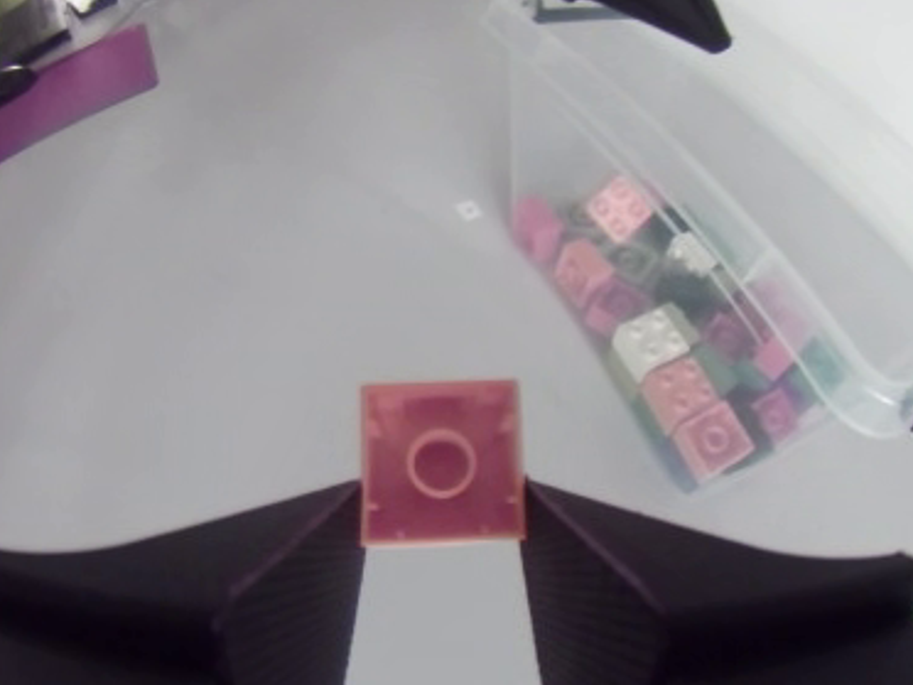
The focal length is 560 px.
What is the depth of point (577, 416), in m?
0.32
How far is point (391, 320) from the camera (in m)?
0.36
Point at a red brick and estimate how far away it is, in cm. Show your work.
Pixel: (443, 455)
Edge pixels: (439, 384), (444, 541)
Apparent size = √((444 − 439)² + (541 − 384)²) = 157 px
Physical size ≈ 2.9 cm
Depth = focal length × physical size ÷ apparent size = 560 × 2.9 ÷ 157 = 10.3 cm
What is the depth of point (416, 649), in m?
0.25
